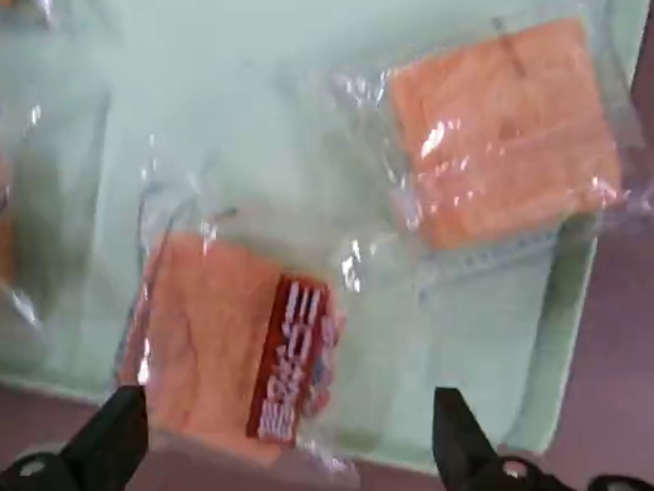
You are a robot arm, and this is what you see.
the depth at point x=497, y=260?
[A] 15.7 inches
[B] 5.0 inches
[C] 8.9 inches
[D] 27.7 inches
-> [C]
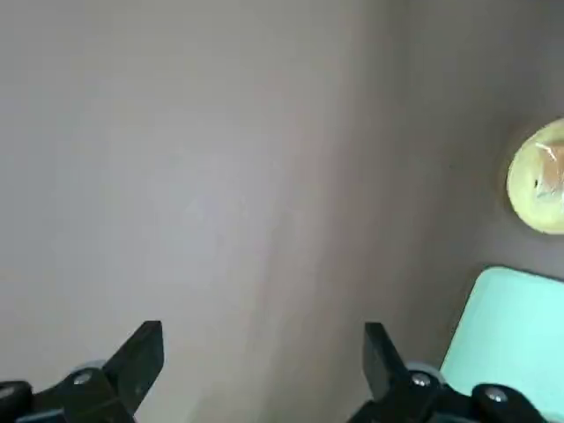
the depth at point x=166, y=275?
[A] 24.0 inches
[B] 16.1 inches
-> [A]
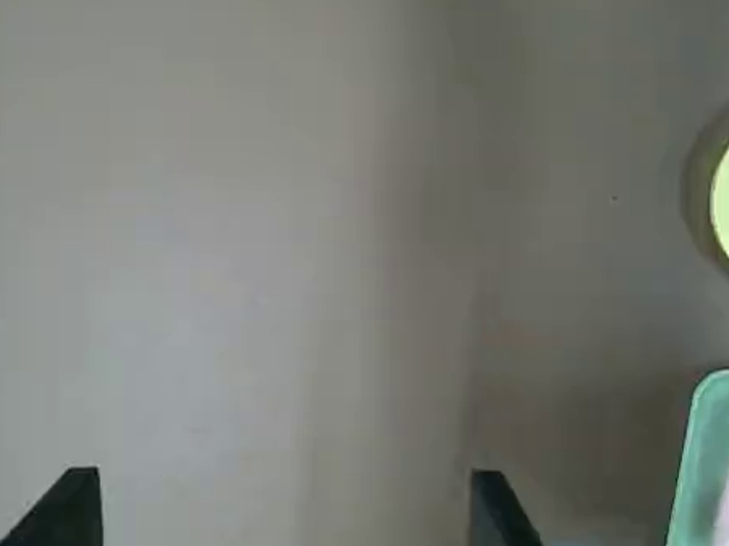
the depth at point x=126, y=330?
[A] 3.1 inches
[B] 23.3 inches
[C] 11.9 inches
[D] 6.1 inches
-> [B]
